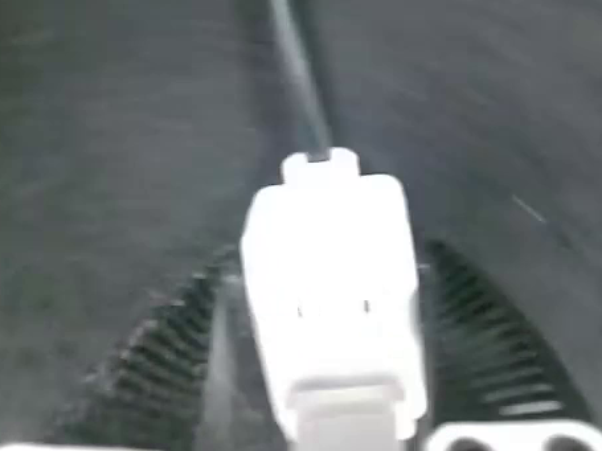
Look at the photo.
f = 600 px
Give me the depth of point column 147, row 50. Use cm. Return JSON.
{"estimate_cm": 11.3}
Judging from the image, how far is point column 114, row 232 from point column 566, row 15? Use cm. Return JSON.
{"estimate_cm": 10.2}
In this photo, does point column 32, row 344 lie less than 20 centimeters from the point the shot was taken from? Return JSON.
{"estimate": true}
